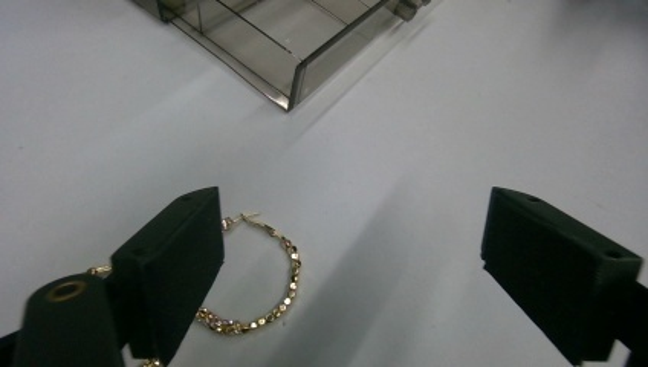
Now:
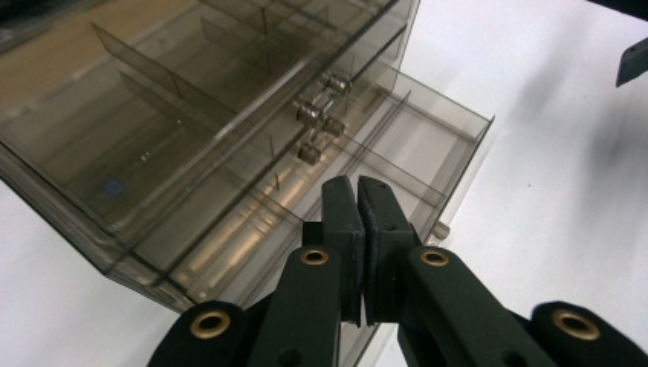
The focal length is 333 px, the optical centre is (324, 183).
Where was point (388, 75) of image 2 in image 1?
out of view
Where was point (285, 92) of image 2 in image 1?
out of view
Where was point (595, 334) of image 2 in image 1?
on the gripper
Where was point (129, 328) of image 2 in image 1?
[84, 21]
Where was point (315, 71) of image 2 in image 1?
out of view
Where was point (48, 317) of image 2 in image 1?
out of view
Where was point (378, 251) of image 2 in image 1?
on the gripper
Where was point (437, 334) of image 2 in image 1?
on the gripper
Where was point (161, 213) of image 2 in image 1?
moved
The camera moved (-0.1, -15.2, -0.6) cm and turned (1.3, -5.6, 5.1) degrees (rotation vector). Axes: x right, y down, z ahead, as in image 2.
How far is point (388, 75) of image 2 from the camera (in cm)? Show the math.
In image 1: out of view, so can't triangulate
Depth by eye ≈ 26.6 cm
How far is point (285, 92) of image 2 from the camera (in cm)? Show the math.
In image 1: out of view, so can't triangulate
Depth by eye ≈ 14.6 cm
